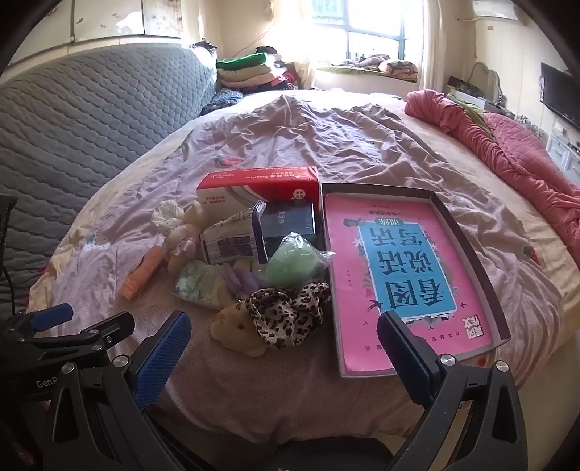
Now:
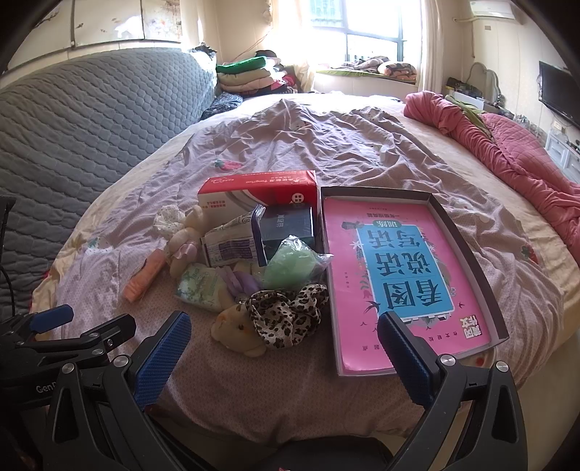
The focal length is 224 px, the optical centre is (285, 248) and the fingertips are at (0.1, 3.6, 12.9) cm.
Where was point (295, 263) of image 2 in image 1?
[297, 261]
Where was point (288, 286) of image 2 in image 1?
[289, 285]
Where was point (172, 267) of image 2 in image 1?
[170, 264]
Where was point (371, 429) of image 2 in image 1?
[372, 429]
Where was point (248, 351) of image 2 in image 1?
[248, 351]
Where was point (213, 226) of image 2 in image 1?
[212, 223]
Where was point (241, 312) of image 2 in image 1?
[241, 311]
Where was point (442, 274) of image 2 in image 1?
[444, 273]
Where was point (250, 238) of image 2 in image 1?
[251, 235]
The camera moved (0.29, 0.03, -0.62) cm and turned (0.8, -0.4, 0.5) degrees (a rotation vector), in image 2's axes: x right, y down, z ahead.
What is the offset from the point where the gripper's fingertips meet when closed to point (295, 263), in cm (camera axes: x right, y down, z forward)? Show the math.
Match in image 1: (297, 261)
Lens distortion: small
Corrected for the turn = (297, 261) rotated by (-0.8, 0.4, -0.5) degrees = (299, 264)
Disparity in x = 299 − 295 = 4 px, too small to triangulate
Depth by eye ≈ 22.0 cm
Right of the camera ≈ 0.9 cm
Down from the camera ≈ 1.6 cm
From the fingertips = (right, down, depth) − fingertips = (0.9, 1.6, 22.0) − (0.1, 3.6, 12.9) = (0.8, -2.0, 9.1) cm
Between the fingers? no
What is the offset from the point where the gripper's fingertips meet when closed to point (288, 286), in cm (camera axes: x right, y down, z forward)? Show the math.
Match in image 1: (289, 285)
Lens distortion: small
Corrected for the turn = (289, 285) rotated by (-0.8, 0.4, -0.5) degrees = (291, 288)
Disparity in x = 291 − 288 = 3 px, too small to triangulate
Depth by eye ≈ 22.1 cm
Right of the camera ≈ 0.2 cm
Down from the camera ≈ 3.9 cm
From the fingertips = (right, down, depth) − fingertips = (0.2, 3.9, 22.1) − (0.1, 3.6, 12.9) = (0.1, 0.3, 9.2) cm
Between the fingers? no
